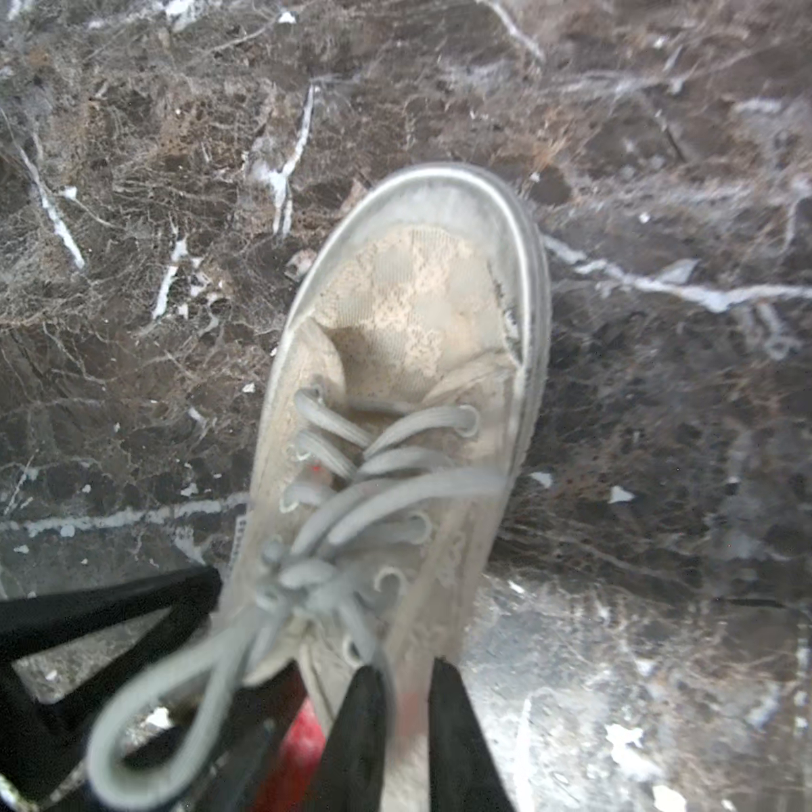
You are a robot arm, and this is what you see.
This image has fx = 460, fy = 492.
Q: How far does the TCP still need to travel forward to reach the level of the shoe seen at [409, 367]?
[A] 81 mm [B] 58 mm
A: [A]
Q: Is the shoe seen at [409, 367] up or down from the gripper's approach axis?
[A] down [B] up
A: [B]
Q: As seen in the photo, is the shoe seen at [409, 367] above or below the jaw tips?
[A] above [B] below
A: [A]
